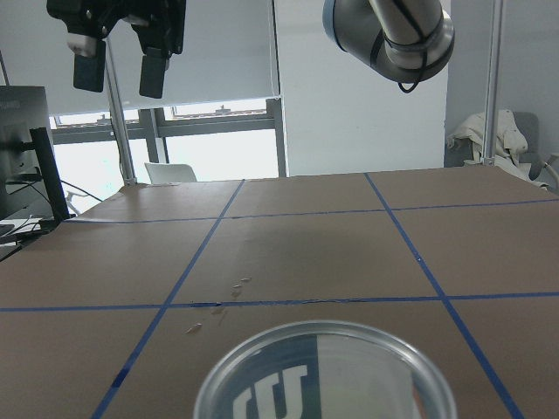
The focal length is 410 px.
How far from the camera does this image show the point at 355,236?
805 mm

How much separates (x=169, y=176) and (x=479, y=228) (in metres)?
1.642

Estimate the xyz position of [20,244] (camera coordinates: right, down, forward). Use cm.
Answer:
(-67.0, 8.8, 104.6)

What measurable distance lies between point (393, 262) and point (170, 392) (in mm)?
413

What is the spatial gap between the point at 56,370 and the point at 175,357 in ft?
0.452

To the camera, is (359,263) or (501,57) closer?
(359,263)

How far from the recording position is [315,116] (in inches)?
94.65

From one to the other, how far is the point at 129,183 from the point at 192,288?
822 mm

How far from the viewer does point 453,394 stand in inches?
15.62

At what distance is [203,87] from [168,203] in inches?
62.00

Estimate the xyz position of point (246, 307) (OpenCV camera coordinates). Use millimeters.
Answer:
(-47, 138, 579)

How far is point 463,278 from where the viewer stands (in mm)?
616

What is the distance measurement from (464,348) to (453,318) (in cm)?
6.2

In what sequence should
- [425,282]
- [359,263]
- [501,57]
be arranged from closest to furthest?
[425,282], [359,263], [501,57]

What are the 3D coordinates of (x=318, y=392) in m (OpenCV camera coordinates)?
(0.039, 0.184, 0.411)

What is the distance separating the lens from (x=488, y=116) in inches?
49.01

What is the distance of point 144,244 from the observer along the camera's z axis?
2.751 ft

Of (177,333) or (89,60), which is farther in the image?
(177,333)

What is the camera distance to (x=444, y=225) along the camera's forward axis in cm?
82.8

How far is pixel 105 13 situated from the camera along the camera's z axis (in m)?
0.298

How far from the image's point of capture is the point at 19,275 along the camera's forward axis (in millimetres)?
733

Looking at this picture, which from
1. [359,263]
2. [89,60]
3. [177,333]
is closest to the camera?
[89,60]

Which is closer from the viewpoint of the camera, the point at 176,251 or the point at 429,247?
the point at 429,247
